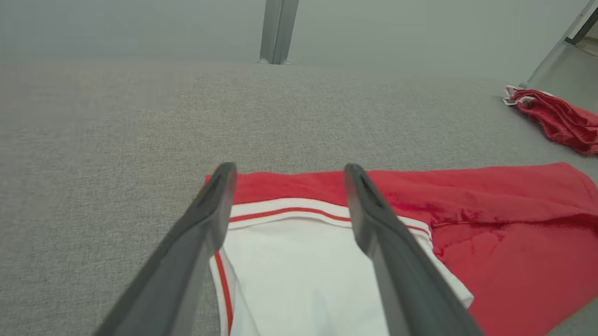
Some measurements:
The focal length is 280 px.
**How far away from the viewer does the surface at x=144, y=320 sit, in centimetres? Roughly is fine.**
5

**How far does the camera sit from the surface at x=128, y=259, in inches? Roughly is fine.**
7

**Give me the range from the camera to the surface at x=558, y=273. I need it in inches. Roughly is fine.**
9

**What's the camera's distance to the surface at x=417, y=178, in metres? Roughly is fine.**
0.26

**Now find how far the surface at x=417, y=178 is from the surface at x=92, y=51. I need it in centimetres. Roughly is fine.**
71

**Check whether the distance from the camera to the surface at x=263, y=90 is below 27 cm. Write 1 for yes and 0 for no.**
0

